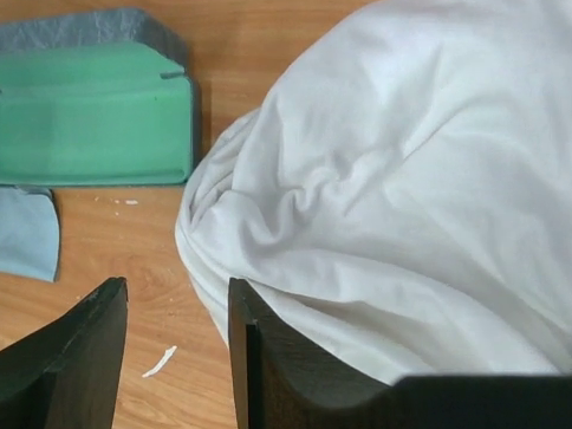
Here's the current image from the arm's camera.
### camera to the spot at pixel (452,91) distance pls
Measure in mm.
It's roughly 247 mm from the lens.

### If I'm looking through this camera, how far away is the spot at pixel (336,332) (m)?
Close to 0.257 m.

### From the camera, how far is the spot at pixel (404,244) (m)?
It's roughly 0.281 m from the lens.

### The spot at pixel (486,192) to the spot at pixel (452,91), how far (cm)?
I'd say 4.9 cm.

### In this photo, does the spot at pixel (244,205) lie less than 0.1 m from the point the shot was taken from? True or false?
false

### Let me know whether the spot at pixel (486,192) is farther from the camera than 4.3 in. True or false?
true

